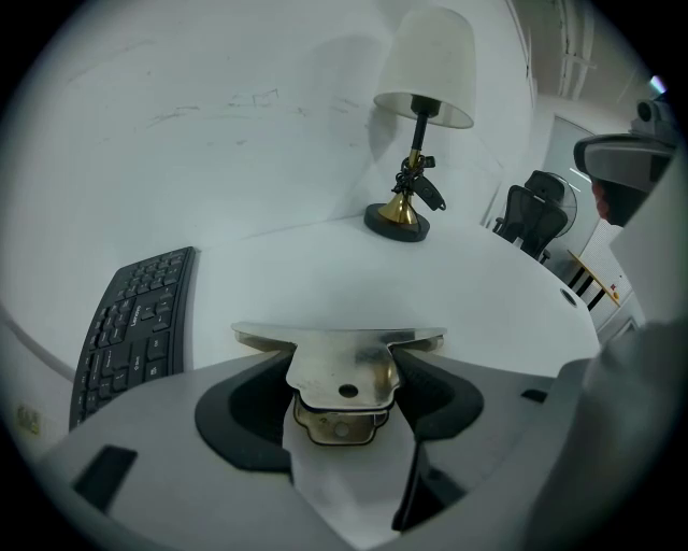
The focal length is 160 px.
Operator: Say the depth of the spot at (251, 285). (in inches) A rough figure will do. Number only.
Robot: 7
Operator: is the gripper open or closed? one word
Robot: Closed
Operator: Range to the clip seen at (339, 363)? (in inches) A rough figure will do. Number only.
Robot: 3
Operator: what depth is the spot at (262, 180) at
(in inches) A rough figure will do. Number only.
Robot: 8
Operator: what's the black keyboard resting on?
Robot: The keyboard is on the white table.
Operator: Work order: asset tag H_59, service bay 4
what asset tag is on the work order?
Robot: H_59
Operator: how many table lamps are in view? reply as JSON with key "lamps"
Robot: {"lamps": 1}
